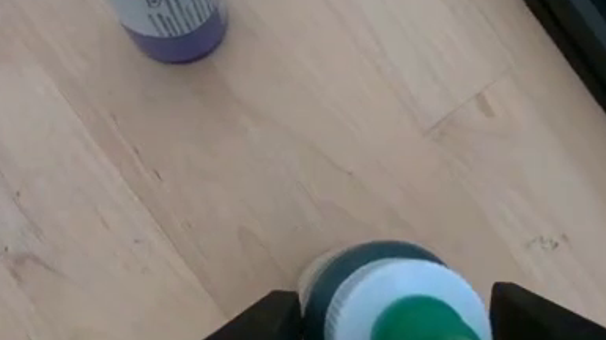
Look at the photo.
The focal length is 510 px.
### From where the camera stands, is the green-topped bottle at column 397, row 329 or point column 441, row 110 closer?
green-topped bottle at column 397, row 329

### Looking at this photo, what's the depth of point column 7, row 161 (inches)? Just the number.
6.9

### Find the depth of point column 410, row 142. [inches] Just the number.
7.0

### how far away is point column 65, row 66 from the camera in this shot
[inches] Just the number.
7.2

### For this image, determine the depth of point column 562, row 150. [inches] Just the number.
7.1

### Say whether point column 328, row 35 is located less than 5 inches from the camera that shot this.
No.

